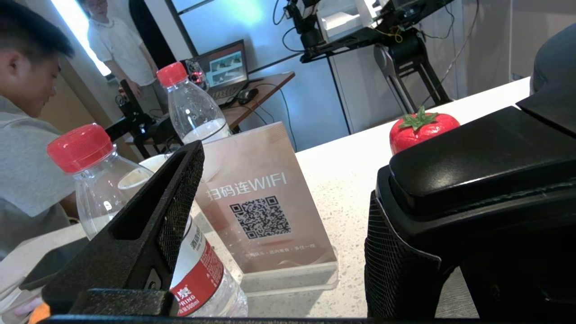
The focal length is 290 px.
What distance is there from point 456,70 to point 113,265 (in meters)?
1.789

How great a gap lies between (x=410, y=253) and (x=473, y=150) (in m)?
0.029

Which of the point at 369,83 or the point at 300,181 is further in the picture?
the point at 369,83

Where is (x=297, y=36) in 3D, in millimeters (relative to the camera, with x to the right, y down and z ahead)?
(48, -610, 1385)

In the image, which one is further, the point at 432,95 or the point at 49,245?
the point at 432,95

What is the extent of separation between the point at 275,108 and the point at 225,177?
1.457 meters

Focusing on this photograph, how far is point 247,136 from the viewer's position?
21.6cm

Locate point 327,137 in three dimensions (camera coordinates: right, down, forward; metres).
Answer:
(0.245, -0.167, 1.764)

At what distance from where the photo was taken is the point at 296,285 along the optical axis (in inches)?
10.94

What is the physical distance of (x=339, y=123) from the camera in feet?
5.639

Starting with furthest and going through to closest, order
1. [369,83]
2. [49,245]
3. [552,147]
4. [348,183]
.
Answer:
[369,83] → [49,245] → [348,183] → [552,147]

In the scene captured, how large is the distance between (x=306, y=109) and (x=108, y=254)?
5.349ft

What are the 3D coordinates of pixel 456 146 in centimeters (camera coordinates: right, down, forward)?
(4.3, -0.5, 7.4)

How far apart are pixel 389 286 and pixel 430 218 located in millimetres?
26

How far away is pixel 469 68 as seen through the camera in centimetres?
149.7

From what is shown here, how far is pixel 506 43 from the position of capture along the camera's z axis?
117.6 cm

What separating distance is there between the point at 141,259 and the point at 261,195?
16.7 cm

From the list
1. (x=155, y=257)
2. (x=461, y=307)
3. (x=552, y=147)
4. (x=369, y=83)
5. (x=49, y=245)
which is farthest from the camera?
(x=369, y=83)

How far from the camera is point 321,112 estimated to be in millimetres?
1677

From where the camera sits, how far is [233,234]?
0.275m

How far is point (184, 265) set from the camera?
207 mm

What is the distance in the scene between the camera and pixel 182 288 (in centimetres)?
20.9

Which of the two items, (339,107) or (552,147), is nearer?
(552,147)
